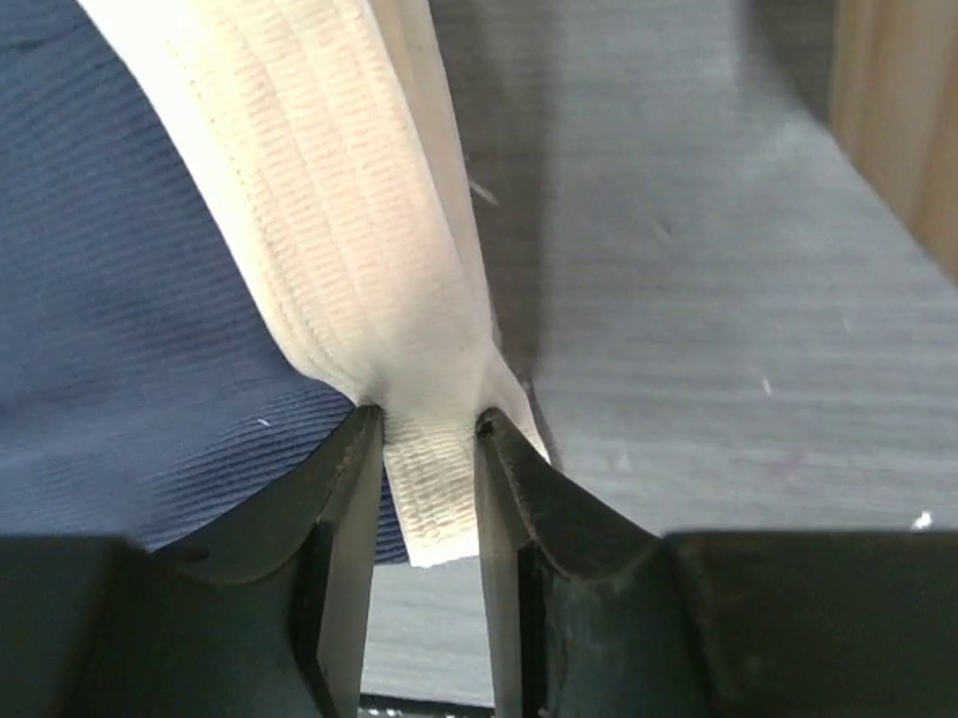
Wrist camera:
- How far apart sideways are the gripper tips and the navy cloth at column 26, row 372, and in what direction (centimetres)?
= left: 8.7
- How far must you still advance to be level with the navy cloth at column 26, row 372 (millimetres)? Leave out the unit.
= 10
